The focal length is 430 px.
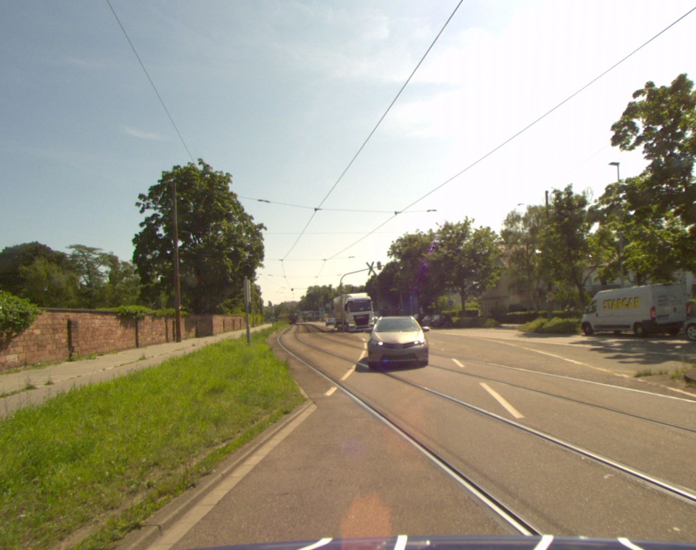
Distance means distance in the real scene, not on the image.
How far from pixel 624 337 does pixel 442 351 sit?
11.2 metres

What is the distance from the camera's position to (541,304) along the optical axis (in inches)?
1726

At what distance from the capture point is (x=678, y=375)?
7436mm

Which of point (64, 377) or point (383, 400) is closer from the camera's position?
point (383, 400)

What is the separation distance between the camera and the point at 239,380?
10.6 metres

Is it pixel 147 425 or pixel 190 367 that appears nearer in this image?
pixel 147 425

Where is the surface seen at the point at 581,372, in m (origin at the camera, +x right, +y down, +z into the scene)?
(5.87, 2.42, 9.88)

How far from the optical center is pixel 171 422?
21.9 ft

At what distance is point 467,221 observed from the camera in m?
48.2

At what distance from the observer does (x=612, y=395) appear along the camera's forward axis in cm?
705

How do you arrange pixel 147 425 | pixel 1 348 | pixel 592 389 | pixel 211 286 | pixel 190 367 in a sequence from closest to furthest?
pixel 147 425 → pixel 592 389 → pixel 190 367 → pixel 1 348 → pixel 211 286

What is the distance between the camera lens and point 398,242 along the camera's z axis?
232 ft

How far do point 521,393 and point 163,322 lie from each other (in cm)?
2680

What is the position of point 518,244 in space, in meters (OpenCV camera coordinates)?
(19.02, -3.34, 45.81)

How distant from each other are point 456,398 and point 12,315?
43.7 ft

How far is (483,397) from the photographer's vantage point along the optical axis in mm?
7665

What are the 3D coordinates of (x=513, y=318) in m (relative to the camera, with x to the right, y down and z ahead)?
(18.27, 4.77, 44.67)

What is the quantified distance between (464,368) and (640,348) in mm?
7595

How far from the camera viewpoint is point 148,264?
43.8 metres

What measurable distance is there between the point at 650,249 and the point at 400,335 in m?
15.6

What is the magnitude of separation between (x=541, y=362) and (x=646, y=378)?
4187mm

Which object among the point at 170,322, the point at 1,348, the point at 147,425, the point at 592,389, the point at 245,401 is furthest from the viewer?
the point at 170,322

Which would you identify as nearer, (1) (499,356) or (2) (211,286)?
(1) (499,356)
